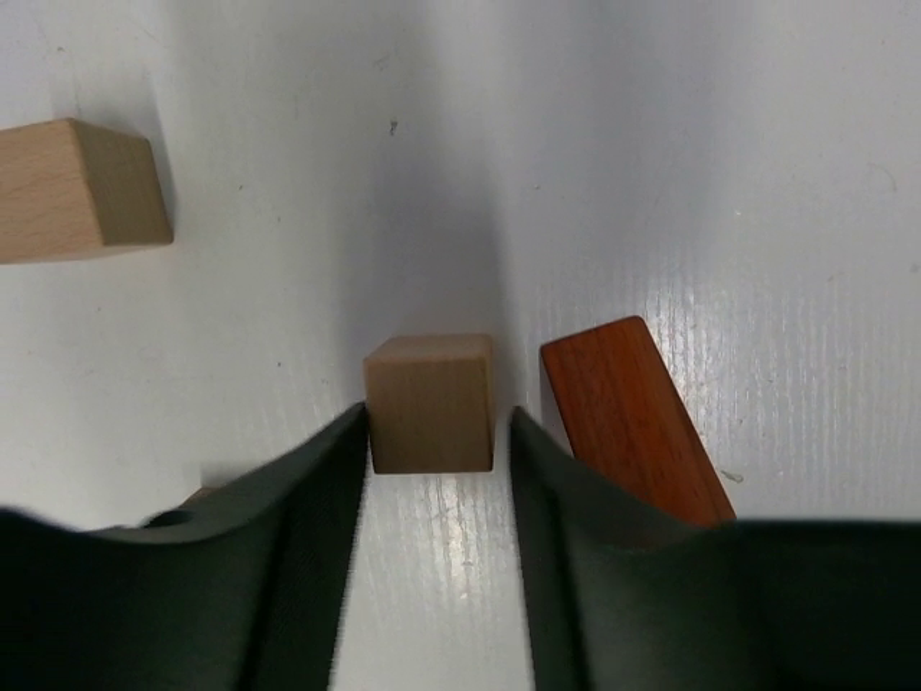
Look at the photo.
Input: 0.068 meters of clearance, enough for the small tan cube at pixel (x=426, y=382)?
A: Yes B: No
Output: A
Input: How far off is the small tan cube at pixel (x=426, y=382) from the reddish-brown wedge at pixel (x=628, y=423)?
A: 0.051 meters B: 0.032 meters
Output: A
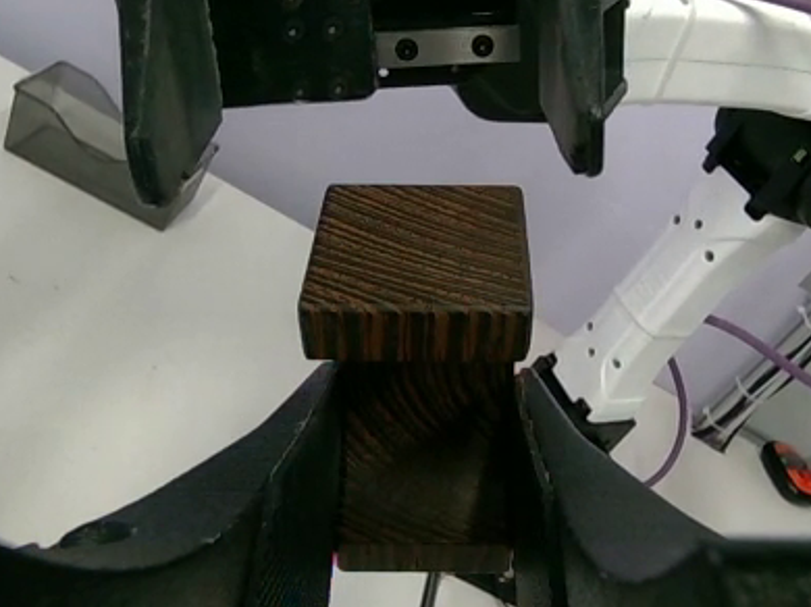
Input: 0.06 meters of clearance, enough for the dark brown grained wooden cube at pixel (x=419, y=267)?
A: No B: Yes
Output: B
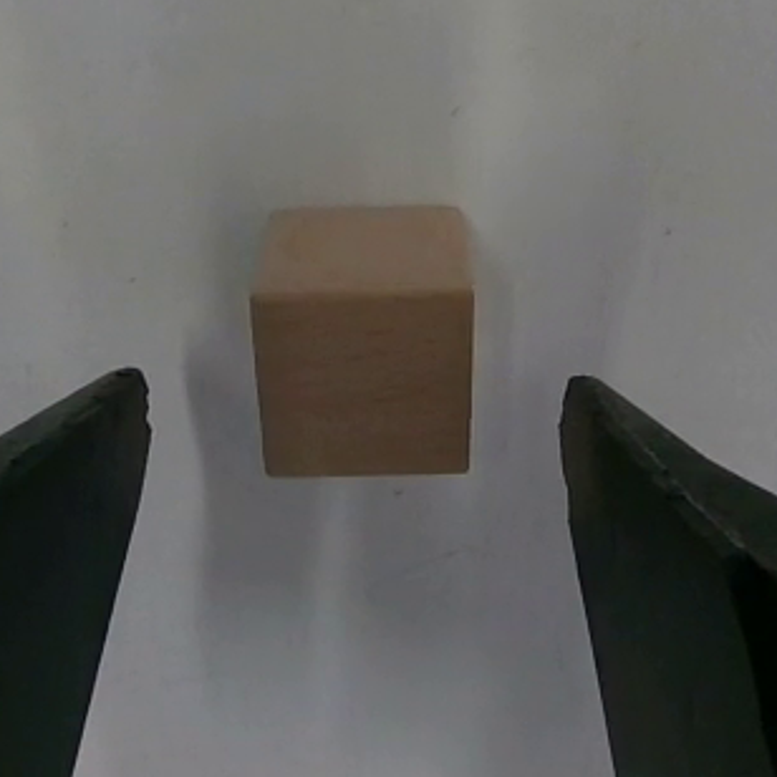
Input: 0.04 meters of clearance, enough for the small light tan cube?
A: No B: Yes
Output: B
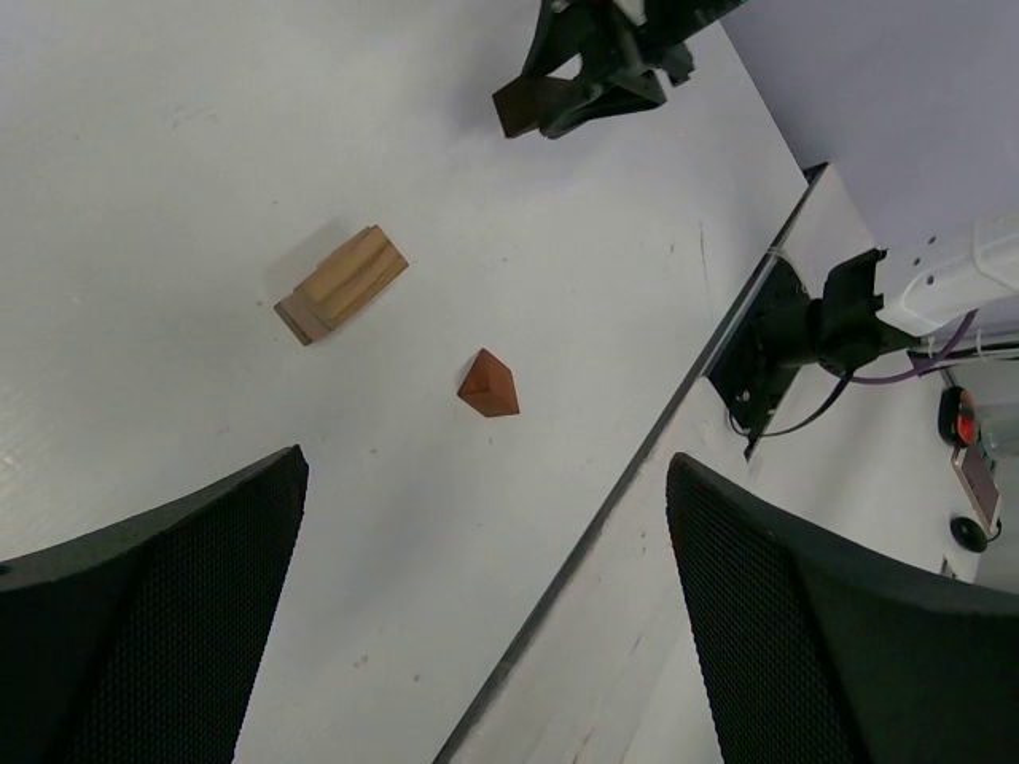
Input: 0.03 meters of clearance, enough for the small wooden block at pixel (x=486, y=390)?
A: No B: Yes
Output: A
